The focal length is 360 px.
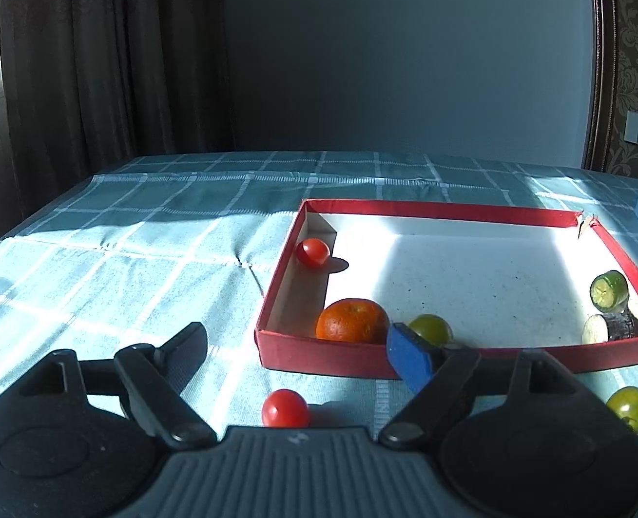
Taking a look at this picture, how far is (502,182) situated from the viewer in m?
0.507

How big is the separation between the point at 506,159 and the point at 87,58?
1.234m

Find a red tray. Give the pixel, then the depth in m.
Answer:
(488,288), 0.285 m

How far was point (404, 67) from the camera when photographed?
100.3 cm

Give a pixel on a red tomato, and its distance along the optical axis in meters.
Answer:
[313, 253], 0.304 meters

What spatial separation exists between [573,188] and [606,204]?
7.0 cm

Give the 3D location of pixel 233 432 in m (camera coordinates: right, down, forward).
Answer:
(-0.016, 0.033, 0.062)

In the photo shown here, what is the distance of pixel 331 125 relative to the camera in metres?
1.185

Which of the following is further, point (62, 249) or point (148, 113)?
point (148, 113)

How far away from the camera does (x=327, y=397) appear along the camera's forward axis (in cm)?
20.4

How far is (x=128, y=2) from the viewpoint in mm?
714

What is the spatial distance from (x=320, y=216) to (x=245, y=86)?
1.062m

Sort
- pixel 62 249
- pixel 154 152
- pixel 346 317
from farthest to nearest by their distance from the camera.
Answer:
1. pixel 154 152
2. pixel 62 249
3. pixel 346 317

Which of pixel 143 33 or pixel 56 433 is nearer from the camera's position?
pixel 56 433

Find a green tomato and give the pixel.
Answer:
(430,328)

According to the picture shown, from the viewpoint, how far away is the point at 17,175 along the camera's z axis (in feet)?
1.868

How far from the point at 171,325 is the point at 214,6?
1.280 meters

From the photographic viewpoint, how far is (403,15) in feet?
3.007

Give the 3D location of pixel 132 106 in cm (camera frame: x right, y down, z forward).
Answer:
(-53.0, -43.1, 87.3)

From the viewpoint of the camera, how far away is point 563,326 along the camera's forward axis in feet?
0.782
